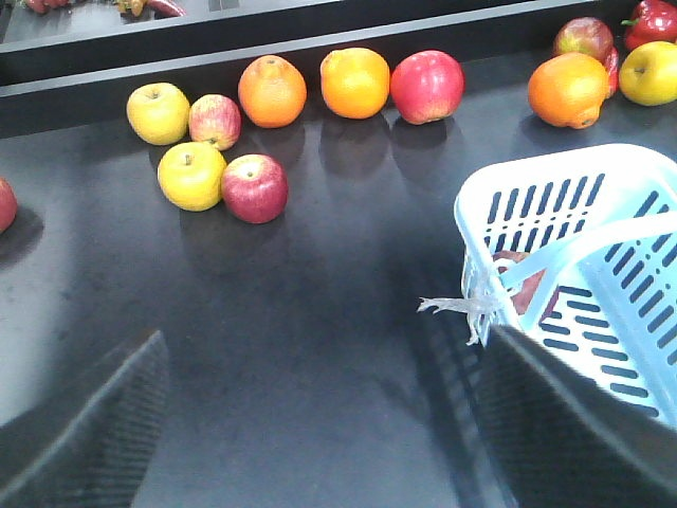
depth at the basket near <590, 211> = 510 millimeters
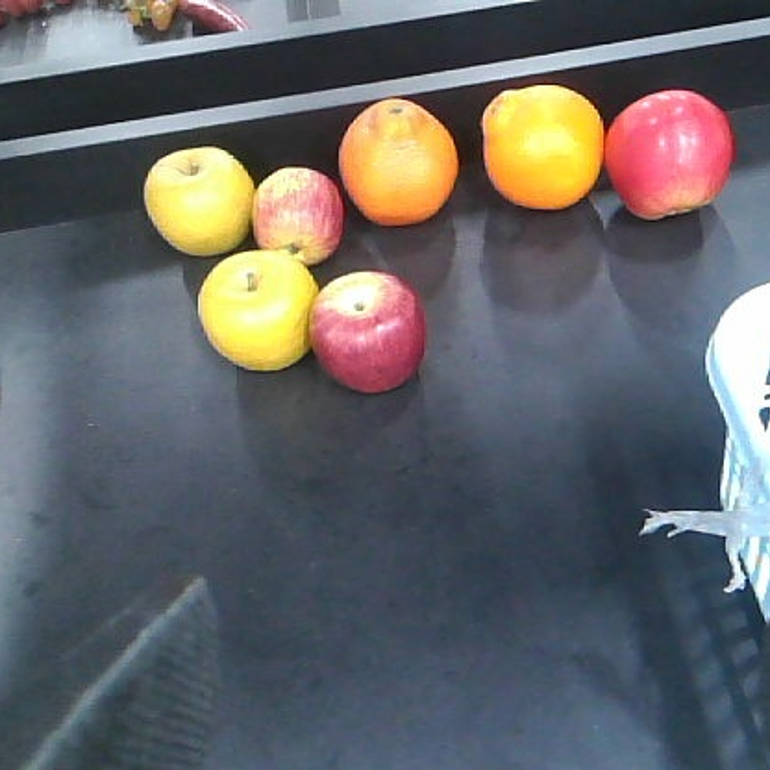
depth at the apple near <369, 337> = 584 millimeters
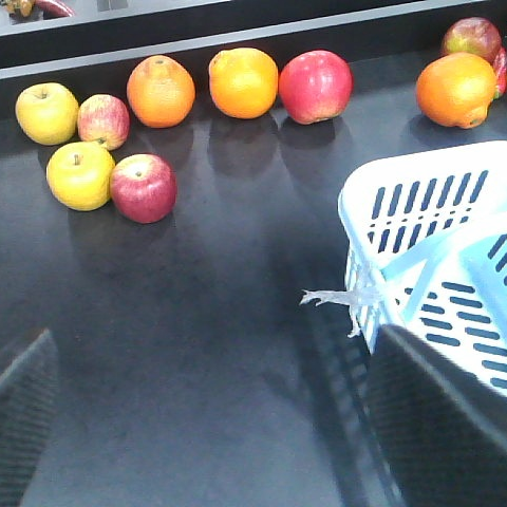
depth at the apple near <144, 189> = 583 millimeters
